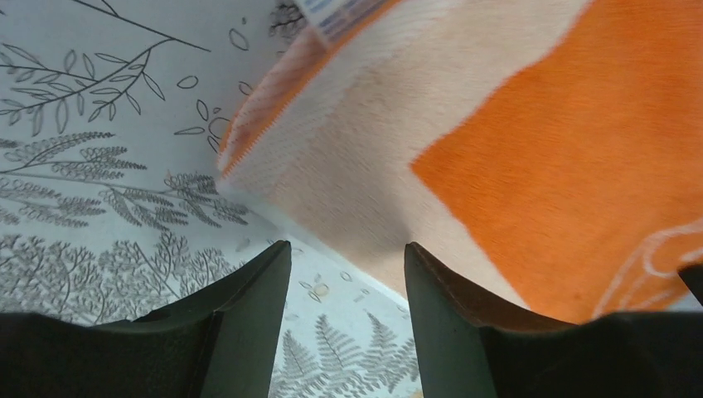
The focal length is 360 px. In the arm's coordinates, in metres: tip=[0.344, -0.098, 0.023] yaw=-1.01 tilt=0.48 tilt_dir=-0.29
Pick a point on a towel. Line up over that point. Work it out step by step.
Towel: pixel (484, 133)
Going straight down, the gripper lands at: (336, 231)
Offset right in the image ≈ 0.062 m
Offset up in the image ≈ 0.041 m
Image right, in the arm's axes = (cos(yaw), sin(yaw)) = (cos(-1.01), sin(-1.01)) = (0.532, -0.847)
Image up, in the arm's axes = (-sin(yaw), cos(yaw)) = (0.847, 0.532)
Move = offset right · image right + offset up · image up = 0.062 · (0.532, -0.847) + 0.041 · (0.847, 0.532) = (0.068, -0.031) m
New position = tip + move = (0.344, -0.098) + (0.068, -0.031) = (0.412, -0.129) m
Distance to move = √(0.068² + (-0.031)²) = 0.075 m
Lined up to begin with (within 0.02 m)? 0.075 ≥ 0.02, so no
